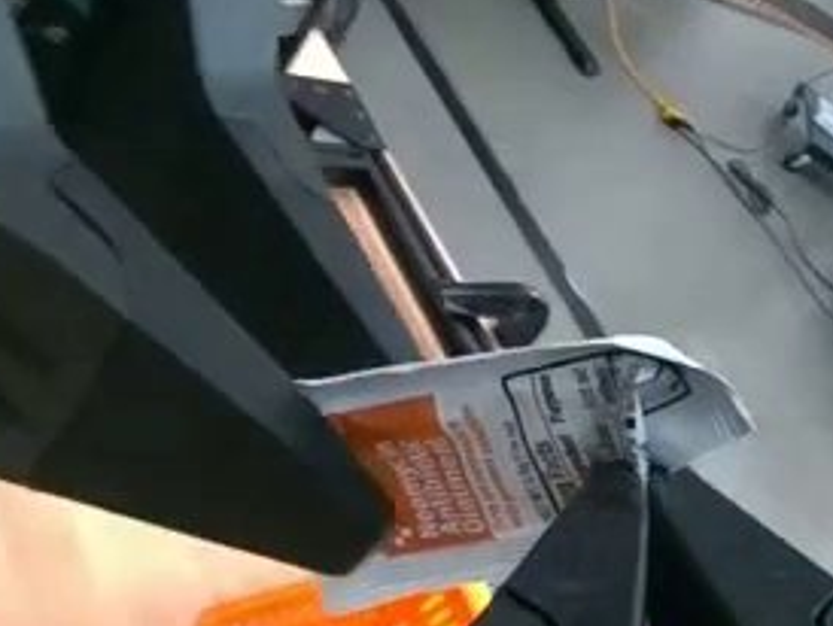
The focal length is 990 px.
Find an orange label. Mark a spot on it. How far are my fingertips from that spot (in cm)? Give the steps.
Where the fingertips would meet: at (653, 498), depth ≈ 10.9 cm
Orange label: at (396, 436), depth ≈ 11.2 cm
Forward = object depth − fingertip depth = 11.2 − 10.9 = 0.3 cm
Right of the fingertips ≈ -2.9 cm
Down from the fingertips ≈ -0.6 cm
Straight-line distance = √(forward² + right² + down²) = √(0.3² + (-2.9)² + (-0.6)²) = 3.0 cm
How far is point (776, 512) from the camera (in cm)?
219.0
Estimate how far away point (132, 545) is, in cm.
39.2
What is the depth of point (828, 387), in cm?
270.4
